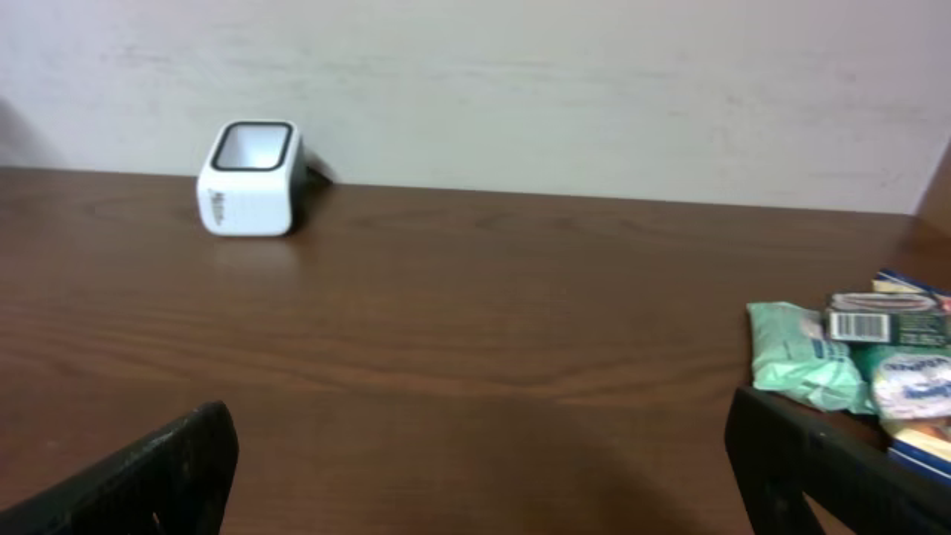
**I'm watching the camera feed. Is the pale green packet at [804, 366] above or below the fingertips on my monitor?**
Above

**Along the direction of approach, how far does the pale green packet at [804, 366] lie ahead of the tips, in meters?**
0.192

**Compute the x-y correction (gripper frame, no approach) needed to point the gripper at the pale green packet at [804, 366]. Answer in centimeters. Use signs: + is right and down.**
[+22.1, +12.2]

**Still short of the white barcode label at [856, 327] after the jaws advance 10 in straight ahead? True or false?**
False

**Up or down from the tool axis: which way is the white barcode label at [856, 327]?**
down

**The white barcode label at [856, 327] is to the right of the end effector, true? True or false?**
True

